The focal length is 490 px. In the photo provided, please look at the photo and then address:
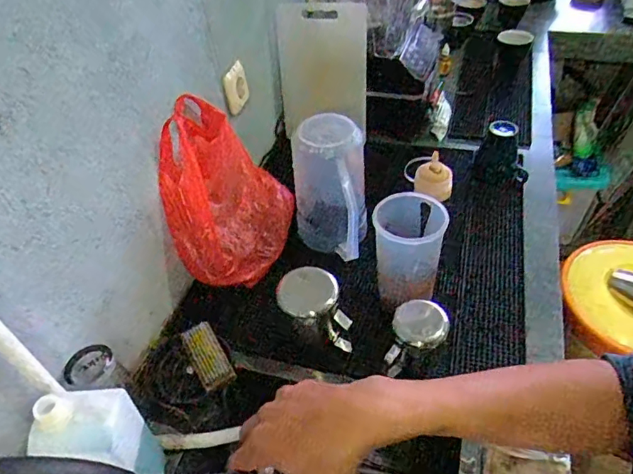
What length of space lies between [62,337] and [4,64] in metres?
0.312

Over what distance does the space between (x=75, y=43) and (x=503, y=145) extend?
873 mm

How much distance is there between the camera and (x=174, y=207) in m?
0.765

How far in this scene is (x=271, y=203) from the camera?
0.909m

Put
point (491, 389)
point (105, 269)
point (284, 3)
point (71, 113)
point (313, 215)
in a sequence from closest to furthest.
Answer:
1. point (491, 389)
2. point (71, 113)
3. point (105, 269)
4. point (313, 215)
5. point (284, 3)

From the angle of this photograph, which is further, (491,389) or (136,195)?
(136,195)

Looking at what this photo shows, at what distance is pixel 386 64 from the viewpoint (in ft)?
3.543

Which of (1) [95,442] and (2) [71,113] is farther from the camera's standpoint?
(2) [71,113]

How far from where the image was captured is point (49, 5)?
510mm

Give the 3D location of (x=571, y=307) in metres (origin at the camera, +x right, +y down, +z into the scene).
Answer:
(0.509, 0.141, 0.993)

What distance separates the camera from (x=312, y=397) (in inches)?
15.89

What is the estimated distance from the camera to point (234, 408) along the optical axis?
68.7cm

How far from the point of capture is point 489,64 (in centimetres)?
161.6

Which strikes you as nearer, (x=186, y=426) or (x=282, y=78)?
(x=186, y=426)

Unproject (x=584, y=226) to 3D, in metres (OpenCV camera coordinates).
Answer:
(1.104, -0.044, 2.049)

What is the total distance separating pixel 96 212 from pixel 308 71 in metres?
0.691

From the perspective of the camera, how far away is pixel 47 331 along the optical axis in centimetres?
56.9

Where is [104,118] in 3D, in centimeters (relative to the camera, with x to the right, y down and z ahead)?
(-26.9, -15.0, 62.1)

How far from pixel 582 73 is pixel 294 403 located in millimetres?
1924

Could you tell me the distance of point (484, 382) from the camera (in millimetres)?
432

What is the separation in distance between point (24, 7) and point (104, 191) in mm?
227

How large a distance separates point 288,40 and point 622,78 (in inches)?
58.43

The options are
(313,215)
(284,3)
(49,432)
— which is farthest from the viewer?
(284,3)
